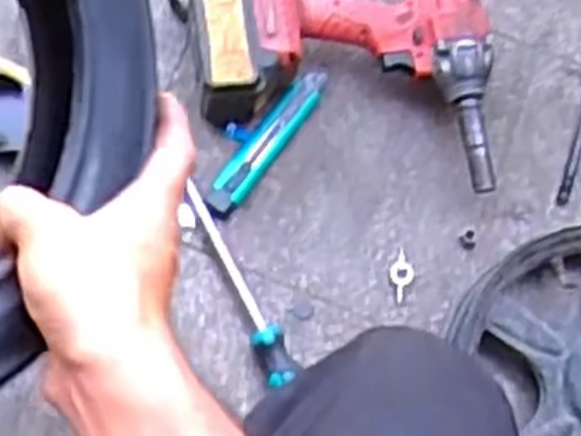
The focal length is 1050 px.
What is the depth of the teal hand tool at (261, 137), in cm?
90.0
